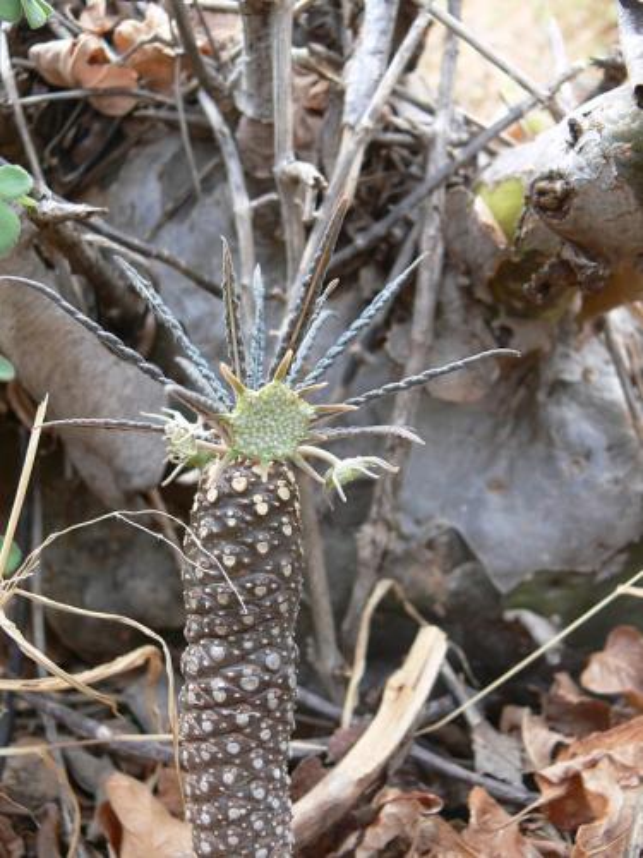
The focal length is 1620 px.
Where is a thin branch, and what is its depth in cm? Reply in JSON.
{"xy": [443, 175], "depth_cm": 36.4}
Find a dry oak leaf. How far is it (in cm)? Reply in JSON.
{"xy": [86, 71], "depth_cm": 37.4}
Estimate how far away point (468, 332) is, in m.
0.374
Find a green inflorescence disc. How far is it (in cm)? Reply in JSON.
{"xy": [270, 422], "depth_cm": 26.7}
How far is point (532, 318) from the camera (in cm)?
37.2
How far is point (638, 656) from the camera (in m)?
0.364
